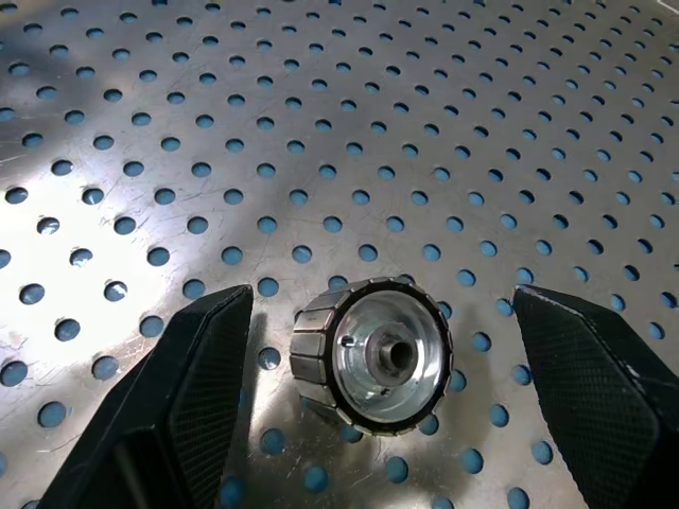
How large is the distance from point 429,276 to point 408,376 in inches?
1.98

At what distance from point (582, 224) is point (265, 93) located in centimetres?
13.7

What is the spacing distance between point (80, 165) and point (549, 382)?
15.0 cm

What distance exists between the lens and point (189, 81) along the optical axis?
161 mm

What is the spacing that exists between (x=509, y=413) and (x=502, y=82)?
150 mm

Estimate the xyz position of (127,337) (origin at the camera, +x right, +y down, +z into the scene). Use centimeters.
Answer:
(-5.7, 2.3, 11.7)

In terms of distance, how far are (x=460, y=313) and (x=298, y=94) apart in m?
0.105

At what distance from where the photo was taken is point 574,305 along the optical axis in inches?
3.25

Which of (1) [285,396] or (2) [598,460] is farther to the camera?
(1) [285,396]

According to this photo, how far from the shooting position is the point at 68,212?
131mm

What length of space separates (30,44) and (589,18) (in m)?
0.282

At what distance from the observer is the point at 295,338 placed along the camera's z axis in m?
0.120

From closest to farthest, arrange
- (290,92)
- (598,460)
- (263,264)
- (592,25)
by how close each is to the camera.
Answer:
(598,460) → (263,264) → (290,92) → (592,25)

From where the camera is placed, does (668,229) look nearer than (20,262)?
No

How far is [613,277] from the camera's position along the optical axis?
6.20 inches

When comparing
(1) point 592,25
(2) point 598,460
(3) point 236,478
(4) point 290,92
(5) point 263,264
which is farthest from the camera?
(1) point 592,25

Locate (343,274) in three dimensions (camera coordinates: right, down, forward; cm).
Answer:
(0.4, 0.6, 13.7)

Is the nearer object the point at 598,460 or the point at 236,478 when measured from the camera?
the point at 598,460

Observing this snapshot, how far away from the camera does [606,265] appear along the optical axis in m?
0.159

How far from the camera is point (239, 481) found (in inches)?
4.25

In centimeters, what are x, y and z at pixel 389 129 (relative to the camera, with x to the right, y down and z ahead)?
(2.4, -5.0, 16.8)

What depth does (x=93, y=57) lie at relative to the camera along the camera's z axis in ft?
0.517

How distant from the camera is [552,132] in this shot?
187 millimetres
